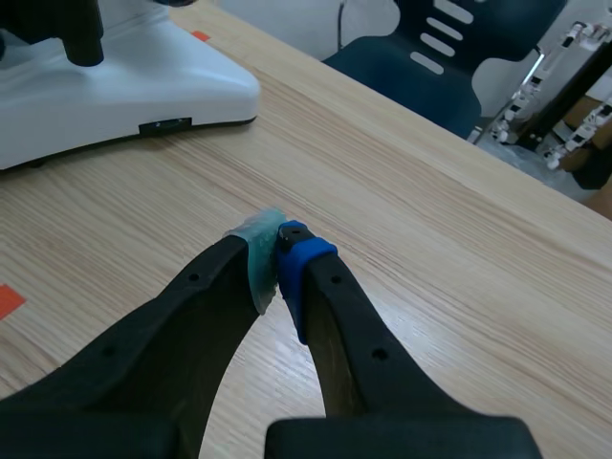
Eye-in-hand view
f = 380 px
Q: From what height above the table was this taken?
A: 24.6 centimetres
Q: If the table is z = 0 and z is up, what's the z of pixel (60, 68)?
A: 6.7 centimetres
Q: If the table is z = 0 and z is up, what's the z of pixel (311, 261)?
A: 16.2 centimetres
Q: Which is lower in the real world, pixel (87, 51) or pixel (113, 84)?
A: pixel (113, 84)
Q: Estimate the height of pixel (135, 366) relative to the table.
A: 17.8 centimetres
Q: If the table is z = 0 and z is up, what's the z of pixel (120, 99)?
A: 4.9 centimetres
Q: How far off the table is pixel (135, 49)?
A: 6.3 centimetres
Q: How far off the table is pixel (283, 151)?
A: 0.0 centimetres
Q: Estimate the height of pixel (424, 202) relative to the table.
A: 0.0 centimetres
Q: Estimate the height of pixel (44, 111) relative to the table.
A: 5.2 centimetres
